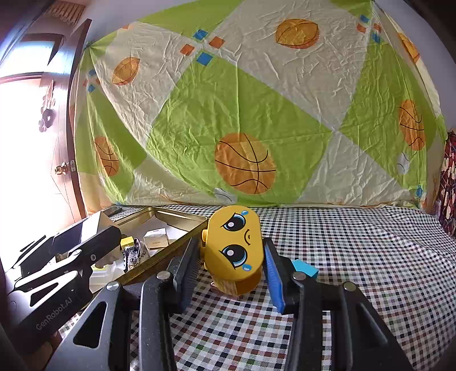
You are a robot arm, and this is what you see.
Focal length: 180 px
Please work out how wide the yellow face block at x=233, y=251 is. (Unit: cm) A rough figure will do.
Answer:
Roughly 4 centimeters
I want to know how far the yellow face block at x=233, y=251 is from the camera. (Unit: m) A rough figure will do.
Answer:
Roughly 0.11 meters
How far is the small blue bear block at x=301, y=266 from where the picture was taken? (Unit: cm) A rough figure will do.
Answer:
Roughly 20 centimeters
